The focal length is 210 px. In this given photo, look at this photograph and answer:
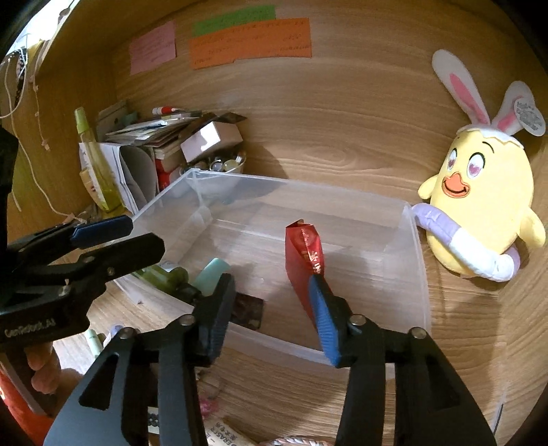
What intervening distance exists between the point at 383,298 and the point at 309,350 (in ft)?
0.441

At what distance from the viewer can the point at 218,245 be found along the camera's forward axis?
25.8 centimetres

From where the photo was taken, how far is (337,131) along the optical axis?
0.275m

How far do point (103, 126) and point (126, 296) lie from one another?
34.4 centimetres

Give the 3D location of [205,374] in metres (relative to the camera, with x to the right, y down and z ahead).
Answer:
(-0.055, 0.123, 0.142)

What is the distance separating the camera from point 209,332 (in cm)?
7.0

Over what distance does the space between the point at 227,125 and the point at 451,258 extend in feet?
1.151

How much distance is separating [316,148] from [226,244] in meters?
0.195

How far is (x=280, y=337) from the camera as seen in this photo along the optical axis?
0.555 feet

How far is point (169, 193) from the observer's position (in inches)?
8.65

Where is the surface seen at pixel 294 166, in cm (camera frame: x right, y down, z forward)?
(4.0, -10.1, 33.7)

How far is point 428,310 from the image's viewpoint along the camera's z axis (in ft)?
0.316

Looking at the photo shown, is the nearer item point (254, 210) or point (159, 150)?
point (254, 210)

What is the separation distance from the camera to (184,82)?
0.969ft

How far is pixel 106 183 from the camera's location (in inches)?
11.41

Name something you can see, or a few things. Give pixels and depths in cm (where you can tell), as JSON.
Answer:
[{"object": "clear plastic bin", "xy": [416, 274]}, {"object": "pale teal tube", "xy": [214, 274]}, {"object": "yellow bunny-eared plush", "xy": [480, 202]}, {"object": "green bottle", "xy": [161, 276], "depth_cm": 15.9}, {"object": "small dark box", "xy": [247, 310], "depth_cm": 18.8}, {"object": "red packet", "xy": [305, 250], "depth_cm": 16.7}]

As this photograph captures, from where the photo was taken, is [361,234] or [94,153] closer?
[361,234]
